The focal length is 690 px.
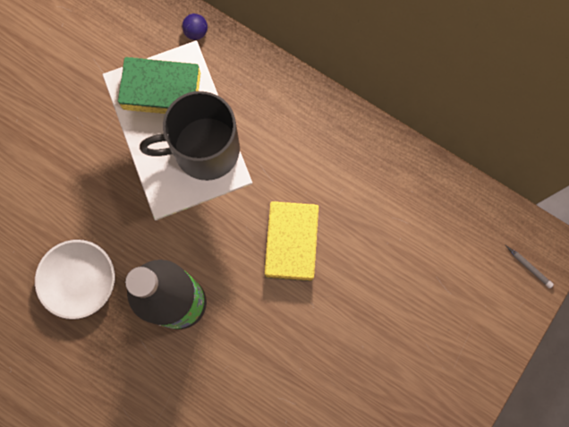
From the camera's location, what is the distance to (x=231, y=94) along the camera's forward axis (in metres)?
1.068

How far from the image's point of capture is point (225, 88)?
1070 mm

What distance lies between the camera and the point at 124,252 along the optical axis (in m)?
1.017

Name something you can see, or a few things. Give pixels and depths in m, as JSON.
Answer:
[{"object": "mug", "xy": [199, 136], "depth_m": 0.916}, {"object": "pen", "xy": [530, 268], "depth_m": 1.011}, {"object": "sponge", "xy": [156, 83], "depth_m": 0.904}, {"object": "bowl", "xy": [74, 279], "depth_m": 1.004}]

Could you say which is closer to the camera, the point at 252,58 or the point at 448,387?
the point at 448,387

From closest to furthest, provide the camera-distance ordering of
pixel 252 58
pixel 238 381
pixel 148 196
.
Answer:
pixel 148 196 < pixel 238 381 < pixel 252 58

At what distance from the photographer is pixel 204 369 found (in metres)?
0.986

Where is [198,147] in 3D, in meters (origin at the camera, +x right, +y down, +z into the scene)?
(-0.114, -0.087, 0.913)

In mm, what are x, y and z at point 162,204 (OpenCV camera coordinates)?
(-159, -12, 901)

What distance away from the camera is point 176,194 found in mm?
904

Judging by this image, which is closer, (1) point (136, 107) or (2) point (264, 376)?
(1) point (136, 107)

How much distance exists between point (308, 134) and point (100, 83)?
32.9 cm

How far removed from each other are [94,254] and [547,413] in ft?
3.613

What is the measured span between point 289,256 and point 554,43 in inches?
20.32

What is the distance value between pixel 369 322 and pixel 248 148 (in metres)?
0.316

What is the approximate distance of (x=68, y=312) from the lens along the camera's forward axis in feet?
3.219

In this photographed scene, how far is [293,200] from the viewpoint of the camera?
1036mm

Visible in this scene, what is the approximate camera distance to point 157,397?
3.205ft
